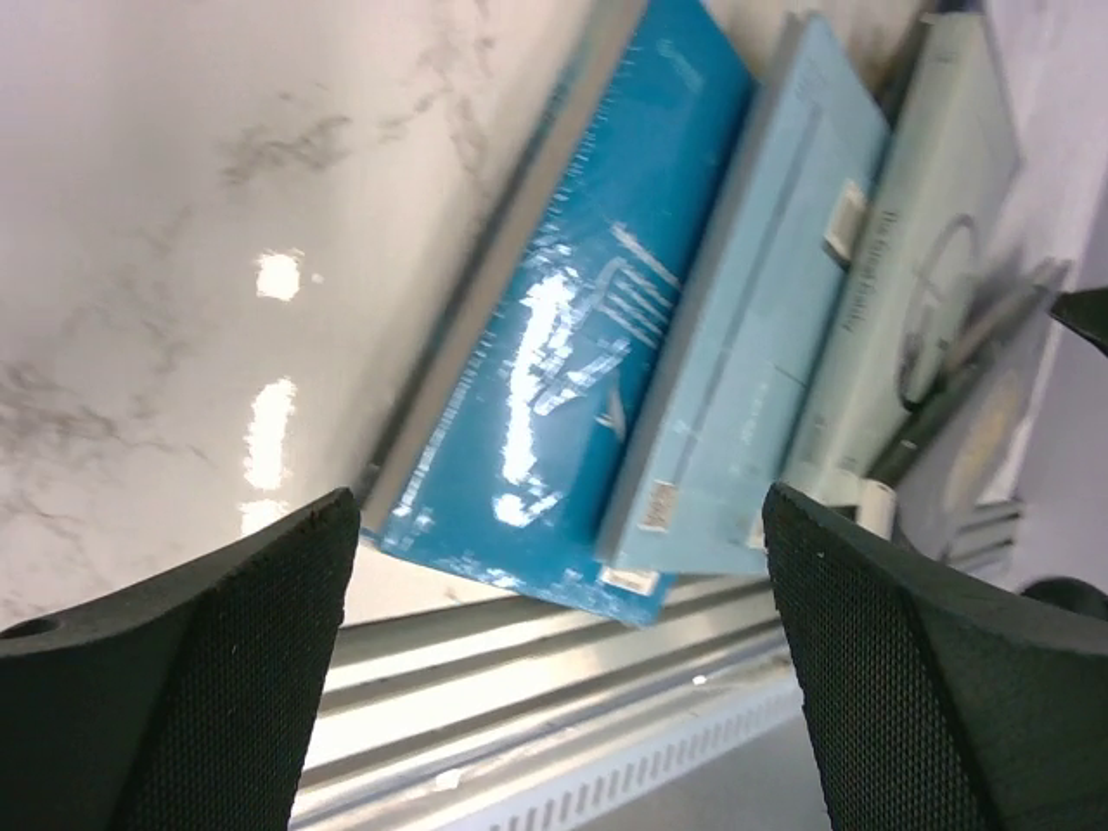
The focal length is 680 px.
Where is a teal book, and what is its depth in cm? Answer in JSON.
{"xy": [714, 431], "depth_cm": 26.9}
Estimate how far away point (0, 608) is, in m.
0.175
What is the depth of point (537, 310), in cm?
22.5
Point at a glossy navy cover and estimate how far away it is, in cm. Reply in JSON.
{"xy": [502, 501], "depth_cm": 23.5}
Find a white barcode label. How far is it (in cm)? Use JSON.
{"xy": [852, 206], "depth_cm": 28.9}
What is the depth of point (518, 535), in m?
0.243
